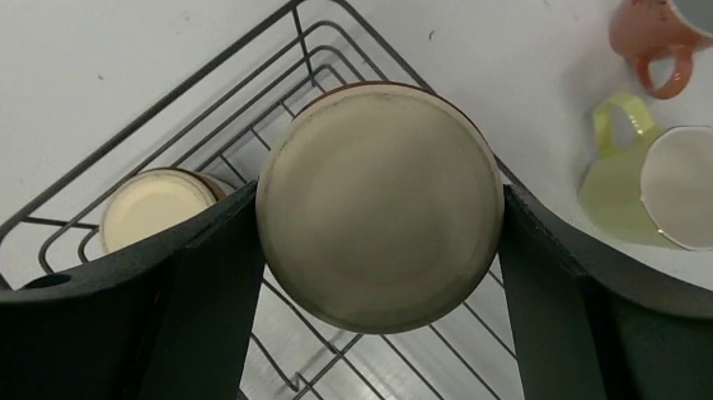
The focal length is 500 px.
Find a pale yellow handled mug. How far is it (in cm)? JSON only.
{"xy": [674, 191], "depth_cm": 37.2}
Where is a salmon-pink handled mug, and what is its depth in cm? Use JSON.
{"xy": [695, 0], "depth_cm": 41.4}
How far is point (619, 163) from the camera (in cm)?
35.6
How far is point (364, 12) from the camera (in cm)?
43.0
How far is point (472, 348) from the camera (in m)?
0.389
